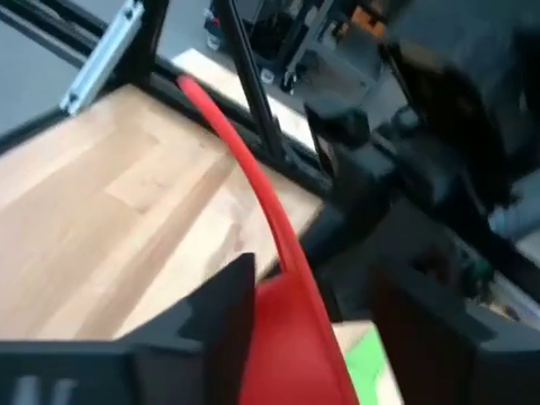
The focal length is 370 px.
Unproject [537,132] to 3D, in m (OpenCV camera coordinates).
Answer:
(0.083, -0.022, 0.111)

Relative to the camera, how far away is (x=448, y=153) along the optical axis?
0.136 m

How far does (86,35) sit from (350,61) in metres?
2.440

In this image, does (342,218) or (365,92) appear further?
(365,92)

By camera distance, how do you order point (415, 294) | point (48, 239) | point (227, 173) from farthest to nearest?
point (227, 173)
point (48, 239)
point (415, 294)

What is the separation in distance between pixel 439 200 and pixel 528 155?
3.0cm

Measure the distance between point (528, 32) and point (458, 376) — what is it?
83 millimetres

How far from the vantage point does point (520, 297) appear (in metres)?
0.111

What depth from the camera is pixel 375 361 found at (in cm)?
35.2

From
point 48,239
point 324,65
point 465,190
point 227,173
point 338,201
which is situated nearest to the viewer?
point 465,190

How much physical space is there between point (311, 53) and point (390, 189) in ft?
9.454

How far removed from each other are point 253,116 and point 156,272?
24.3cm

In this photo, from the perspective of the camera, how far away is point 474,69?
9.6 cm

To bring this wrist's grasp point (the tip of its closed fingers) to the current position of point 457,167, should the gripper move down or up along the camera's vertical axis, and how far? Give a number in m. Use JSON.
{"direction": "up", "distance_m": 0.032}

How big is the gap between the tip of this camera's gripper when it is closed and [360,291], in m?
0.038

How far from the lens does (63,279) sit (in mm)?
292

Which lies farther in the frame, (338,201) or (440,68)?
(338,201)

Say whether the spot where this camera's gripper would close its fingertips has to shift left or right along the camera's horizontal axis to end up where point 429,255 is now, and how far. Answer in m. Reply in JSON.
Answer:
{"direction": "right", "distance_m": 0.040}

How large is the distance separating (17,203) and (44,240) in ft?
0.148

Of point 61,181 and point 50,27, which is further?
point 50,27

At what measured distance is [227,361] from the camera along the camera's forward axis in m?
0.071

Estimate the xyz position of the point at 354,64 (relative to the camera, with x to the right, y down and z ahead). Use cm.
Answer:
(62.3, -100.9, 266.1)

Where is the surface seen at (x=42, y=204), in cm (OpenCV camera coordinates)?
(-20.5, 0.2, 32.8)

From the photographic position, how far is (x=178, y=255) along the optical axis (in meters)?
0.352

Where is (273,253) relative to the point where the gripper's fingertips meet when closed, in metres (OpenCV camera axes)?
(-0.008, 0.037, 0.295)

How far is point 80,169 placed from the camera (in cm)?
37.2

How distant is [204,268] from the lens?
35.5 centimetres
